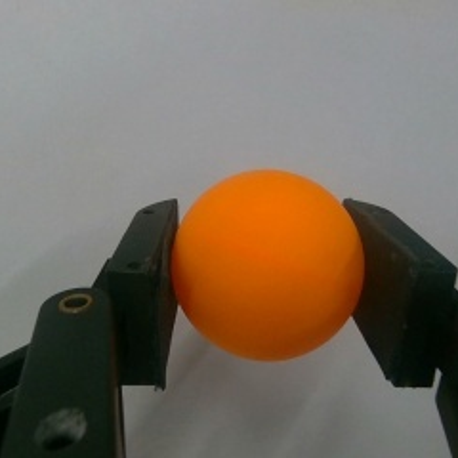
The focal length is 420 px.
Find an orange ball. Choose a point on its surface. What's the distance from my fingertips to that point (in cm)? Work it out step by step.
Where the fingertips would meet: at (254, 236), depth ≈ 11.2 cm
Orange ball: at (266, 249), depth ≈ 8.2 cm
Ahead = object depth − fingertip depth = 8.2 − 11.2 = -3.0 cm
Right of the fingertips ≈ 0.0 cm
Down from the fingertips ≈ 0.2 cm
Total distance = √(ahead² + right² + down²) = √((-3.0)² + 0.0² + 0.2²) = 3.0 cm
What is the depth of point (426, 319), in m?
0.08
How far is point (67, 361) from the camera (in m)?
0.06
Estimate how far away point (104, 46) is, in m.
0.19
